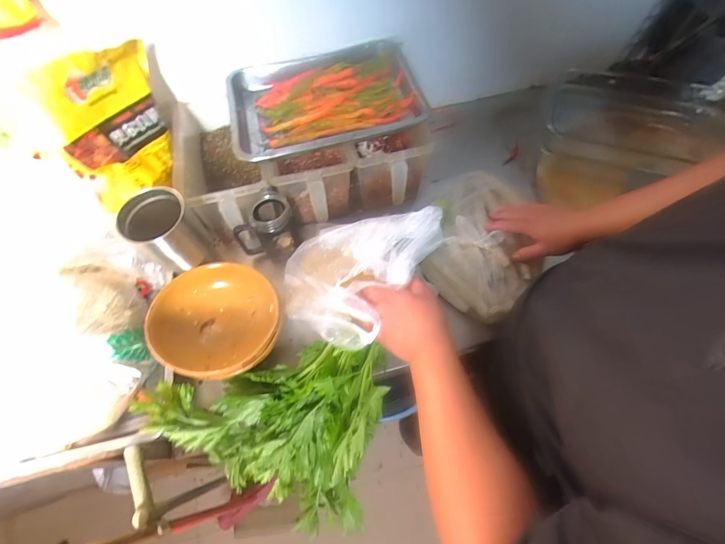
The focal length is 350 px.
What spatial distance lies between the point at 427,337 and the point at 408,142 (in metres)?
0.542

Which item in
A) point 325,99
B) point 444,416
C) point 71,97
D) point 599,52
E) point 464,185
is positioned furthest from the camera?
point 599,52

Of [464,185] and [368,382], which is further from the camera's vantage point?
[464,185]

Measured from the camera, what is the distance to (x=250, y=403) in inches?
20.69

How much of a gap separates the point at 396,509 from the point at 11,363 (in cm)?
117.5

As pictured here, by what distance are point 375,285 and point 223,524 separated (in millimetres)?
1057

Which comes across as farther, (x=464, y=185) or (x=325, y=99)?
(x=464, y=185)

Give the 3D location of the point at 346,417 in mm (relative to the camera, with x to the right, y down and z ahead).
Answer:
(-26, 229, 557)

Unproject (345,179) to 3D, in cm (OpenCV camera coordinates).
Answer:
(-3.2, -17.0, 64.6)

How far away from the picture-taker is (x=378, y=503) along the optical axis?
123.2 centimetres

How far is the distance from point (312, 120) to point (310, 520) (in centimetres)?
67.0

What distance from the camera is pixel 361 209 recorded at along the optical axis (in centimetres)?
75.9

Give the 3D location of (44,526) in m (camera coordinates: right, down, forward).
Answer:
(-1.290, 1.033, 1.435)

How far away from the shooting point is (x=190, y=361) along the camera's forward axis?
532mm

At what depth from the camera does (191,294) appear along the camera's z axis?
0.597 metres

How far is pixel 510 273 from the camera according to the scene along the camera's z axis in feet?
2.045

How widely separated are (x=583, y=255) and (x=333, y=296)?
310 mm

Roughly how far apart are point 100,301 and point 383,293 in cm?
44.3

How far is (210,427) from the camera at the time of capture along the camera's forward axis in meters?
0.532

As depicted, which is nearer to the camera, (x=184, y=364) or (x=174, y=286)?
(x=184, y=364)

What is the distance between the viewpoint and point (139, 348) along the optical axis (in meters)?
0.555

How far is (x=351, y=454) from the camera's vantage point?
0.505 meters

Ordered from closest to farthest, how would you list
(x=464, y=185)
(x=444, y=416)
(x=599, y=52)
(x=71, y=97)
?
(x=444, y=416), (x=71, y=97), (x=464, y=185), (x=599, y=52)
